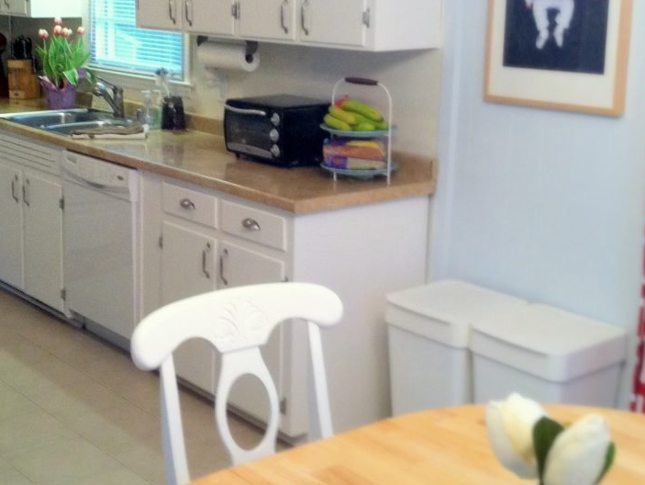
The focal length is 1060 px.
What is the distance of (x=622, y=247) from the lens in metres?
3.25

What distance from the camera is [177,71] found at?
496 cm

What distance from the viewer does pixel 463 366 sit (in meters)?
3.33

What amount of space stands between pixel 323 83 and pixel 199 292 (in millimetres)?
955

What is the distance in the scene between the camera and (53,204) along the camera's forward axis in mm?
4725

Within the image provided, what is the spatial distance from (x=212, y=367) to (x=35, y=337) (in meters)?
1.23

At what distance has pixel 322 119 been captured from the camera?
391 centimetres

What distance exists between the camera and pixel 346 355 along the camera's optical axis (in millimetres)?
3626

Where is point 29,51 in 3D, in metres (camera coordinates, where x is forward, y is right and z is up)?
(5.93, -1.67, 1.09)

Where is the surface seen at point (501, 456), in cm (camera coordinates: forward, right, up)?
(149, 24, -29)

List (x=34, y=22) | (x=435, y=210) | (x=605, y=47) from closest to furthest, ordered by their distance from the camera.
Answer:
(x=605, y=47), (x=435, y=210), (x=34, y=22)

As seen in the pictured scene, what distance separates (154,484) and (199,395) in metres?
0.72

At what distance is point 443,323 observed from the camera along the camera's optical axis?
3.33m

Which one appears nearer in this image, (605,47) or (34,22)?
(605,47)

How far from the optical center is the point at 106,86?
206 inches

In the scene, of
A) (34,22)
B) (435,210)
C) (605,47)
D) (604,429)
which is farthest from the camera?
(34,22)

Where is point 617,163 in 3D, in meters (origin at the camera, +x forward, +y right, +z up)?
(3.22, 0.87, 0.23)

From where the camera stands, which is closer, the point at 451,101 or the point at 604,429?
the point at 604,429

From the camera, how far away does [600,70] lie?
3.20m

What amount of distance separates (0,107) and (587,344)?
3582 millimetres

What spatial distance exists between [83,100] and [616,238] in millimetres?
3231

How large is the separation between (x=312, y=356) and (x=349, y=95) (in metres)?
2.00

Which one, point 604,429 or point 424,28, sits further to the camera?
point 424,28
